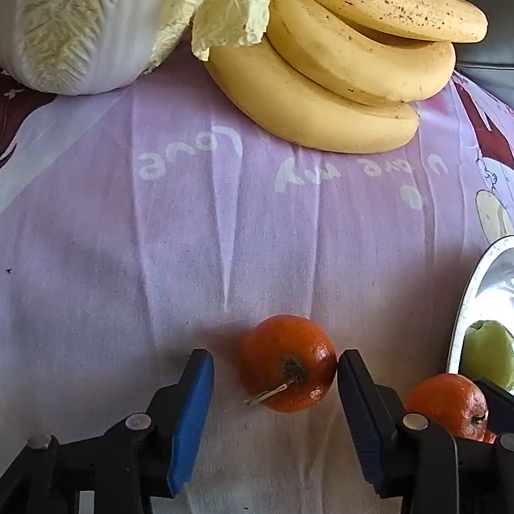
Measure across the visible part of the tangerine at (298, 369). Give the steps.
Actual span ≈ 3.6 cm
Opposite edges: (246, 335), (328, 389)
Span in pixels = sqrt((328 - 246)^2 + (389 - 335)^2) = 98 px
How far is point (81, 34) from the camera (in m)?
0.089
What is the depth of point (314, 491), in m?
0.123
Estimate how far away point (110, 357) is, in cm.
11.3
